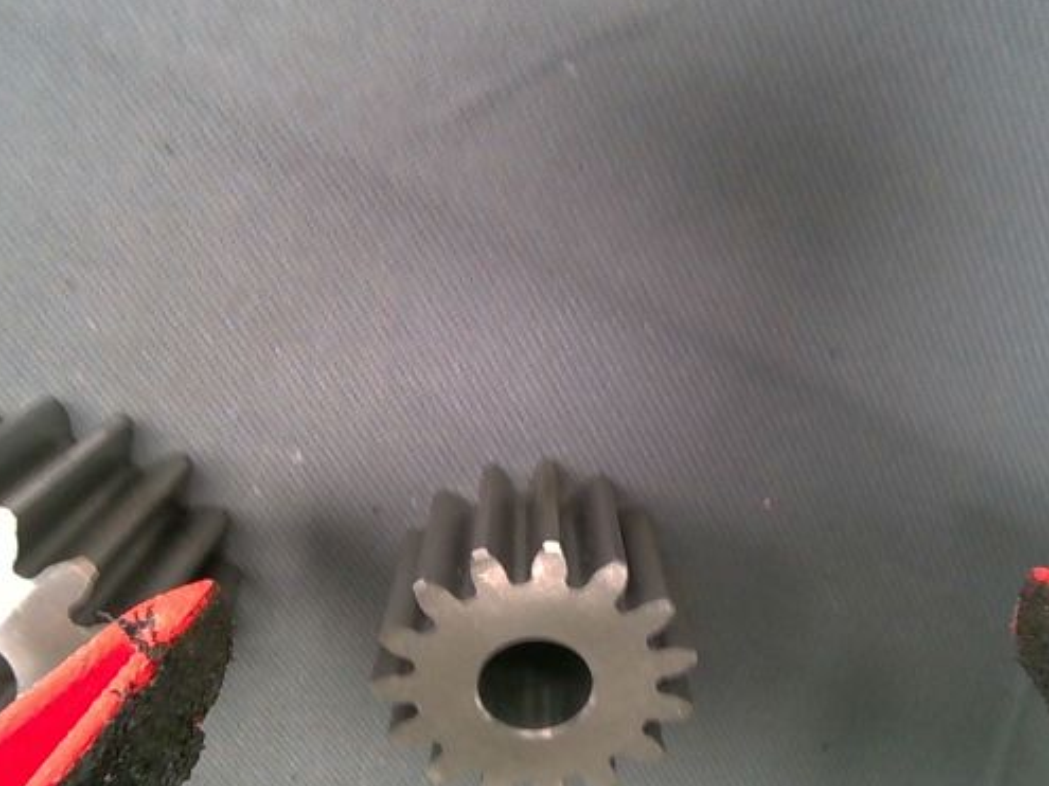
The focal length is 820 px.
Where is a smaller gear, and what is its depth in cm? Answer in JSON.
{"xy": [535, 662], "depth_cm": 11.6}
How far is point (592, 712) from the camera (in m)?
0.107
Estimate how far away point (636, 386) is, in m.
0.118
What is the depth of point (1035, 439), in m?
0.123
